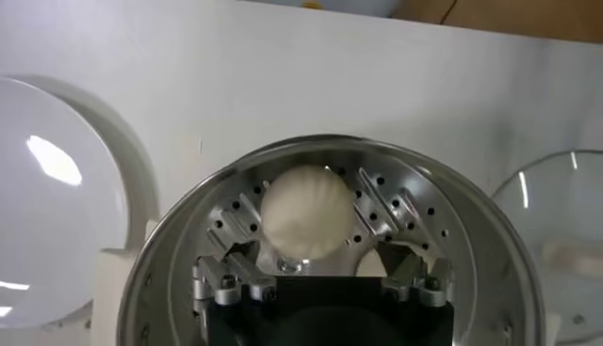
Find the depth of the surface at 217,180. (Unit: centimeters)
Roughly 20 cm

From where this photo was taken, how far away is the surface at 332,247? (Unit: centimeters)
Roughly 23 cm

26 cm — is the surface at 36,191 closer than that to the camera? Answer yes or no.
No

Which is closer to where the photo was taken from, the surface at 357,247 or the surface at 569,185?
The surface at 357,247

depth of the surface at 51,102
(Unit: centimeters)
Roughly 37 cm

